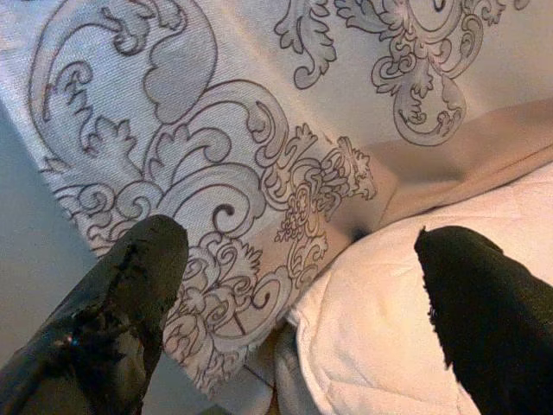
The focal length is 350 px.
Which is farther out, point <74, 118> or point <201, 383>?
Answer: point <201, 383>
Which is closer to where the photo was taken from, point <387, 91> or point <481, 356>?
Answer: point <481, 356>
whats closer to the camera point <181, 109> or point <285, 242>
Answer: point <181, 109>
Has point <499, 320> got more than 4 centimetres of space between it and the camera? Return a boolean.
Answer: true
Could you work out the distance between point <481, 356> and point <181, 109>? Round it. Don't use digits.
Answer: nineteen centimetres
